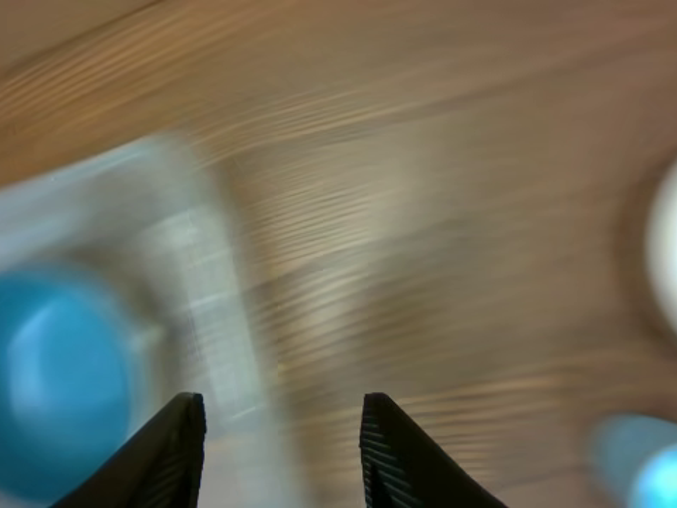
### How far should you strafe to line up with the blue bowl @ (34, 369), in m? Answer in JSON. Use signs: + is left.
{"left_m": 0.208}

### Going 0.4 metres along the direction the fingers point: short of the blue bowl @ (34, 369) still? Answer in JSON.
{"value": false}

